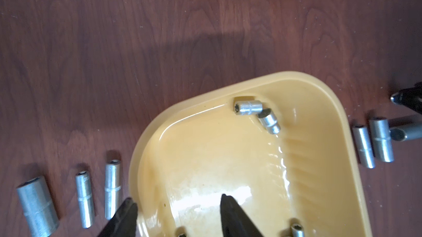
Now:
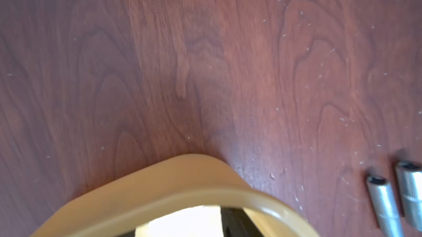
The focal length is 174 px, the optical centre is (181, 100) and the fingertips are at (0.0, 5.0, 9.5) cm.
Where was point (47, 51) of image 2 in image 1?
[167, 16]
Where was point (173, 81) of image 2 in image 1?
[240, 46]
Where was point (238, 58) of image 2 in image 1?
[279, 38]
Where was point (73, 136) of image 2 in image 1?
[175, 73]
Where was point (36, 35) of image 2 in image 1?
[162, 5]
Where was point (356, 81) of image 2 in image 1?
[345, 62]
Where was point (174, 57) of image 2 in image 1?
[242, 31]
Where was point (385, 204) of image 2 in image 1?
[363, 140]
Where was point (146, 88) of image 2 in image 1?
[224, 48]
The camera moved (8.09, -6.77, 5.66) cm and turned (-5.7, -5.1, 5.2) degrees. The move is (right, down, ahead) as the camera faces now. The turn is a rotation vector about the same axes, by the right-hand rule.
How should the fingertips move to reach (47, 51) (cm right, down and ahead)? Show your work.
Match in image 1: (167, 16)
Lens distortion: small
With the camera's turn undone = (167, 16) rotated by (5.7, 5.1, -5.2) degrees = (173, -5)
Disparity in x = 173 - 47 = 126 px
Pixels from centre = 173 - 181 = -8 px
Depth = (focal length * move right - pixels from centre * move ahead) / disparity = (174 * 8.09 - (-8) * 5.66) / 126 = (1407.66 - (-45.28)) / 126 = 1452.94 / 126 = 11.5 cm
Right of the camera: about -8.9 cm
Down from the camera: about -3.1 cm
From the fingertips = (right, down, depth) - fingertips = (-8.9, -3.1, 11.5) - (0.0, 5.0, 9.5) = (-8.9, -8.1, 2.0) cm
Between the fingers? no
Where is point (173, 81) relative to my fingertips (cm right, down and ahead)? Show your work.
Match in image 1: (240, 46)
Lens distortion: small
With the camera's turn undone = (240, 46) rotated by (5.7, 5.1, -5.2) degrees = (254, 18)
Disparity in x = 254 - 173 = 81 px
Pixels from centre = 254 - 181 = 73 px
Depth = (focal length * move right - pixels from centre * move ahead) / disparity = (174 * 8.09 - 73 * 5.66) / 81 = (1407.66 - 413.18) / 81 = 994.48 / 81 = 12.3 cm
Right of the camera = (x - centre x) * depth / focal length = (173 - 181) * 12.3 / 174 = -0.6 cm
Down from the camera = (y - centre y) * depth / focal length = (81 - 100) * 12.3 / 174 = -1.3 cm
From the fingertips = (right, down, depth) - fingertips = (-0.6, -1.3, 12.3) - (0.0, 5.0, 9.5) = (-0.6, -6.3, 2.8) cm
Between the fingers? no
